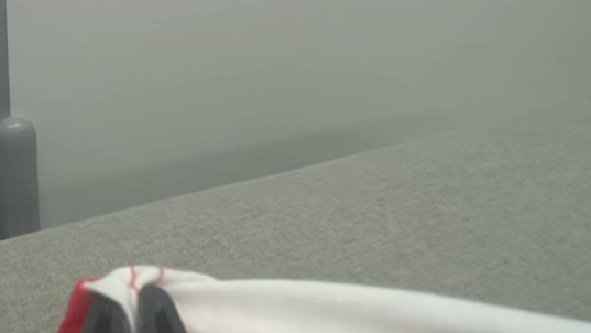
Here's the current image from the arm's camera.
1. Tell me how much more distant the point at (568, 181) is than the point at (589, 305).
4.1in
2. Find the distance between the point at (255, 199) and the camera.
11.5in
3. distance camera the point at (436, 164)
14.8in
4. Now find how far the point at (520, 173) is from the point at (255, 199).
7.6in
5. distance from camera to the point at (588, 250)?
13.7in
6. Check the photo: how much farther is the point at (520, 173) than the point at (25, 247)?
7.3in
